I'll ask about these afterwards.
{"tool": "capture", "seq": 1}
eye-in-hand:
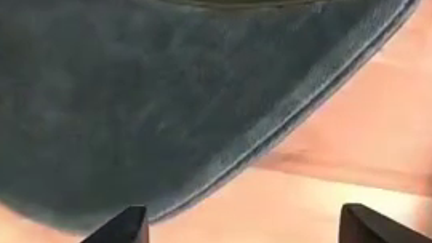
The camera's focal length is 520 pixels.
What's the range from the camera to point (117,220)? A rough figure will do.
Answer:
About 10 centimeters.
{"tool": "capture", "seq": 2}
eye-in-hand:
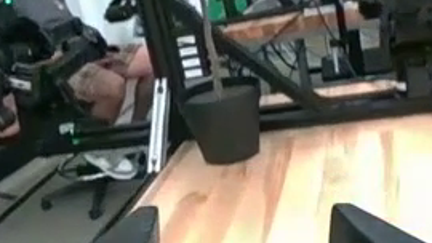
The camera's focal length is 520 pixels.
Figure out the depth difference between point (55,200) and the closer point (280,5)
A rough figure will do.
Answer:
About 83 centimeters.
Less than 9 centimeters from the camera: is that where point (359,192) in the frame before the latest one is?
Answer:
No.
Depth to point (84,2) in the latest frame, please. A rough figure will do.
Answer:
About 375 centimeters.
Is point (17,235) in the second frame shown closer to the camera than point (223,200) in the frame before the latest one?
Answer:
No.
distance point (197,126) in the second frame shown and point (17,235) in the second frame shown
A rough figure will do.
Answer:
About 205 centimeters.
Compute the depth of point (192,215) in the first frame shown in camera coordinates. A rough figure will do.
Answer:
About 18 centimeters.
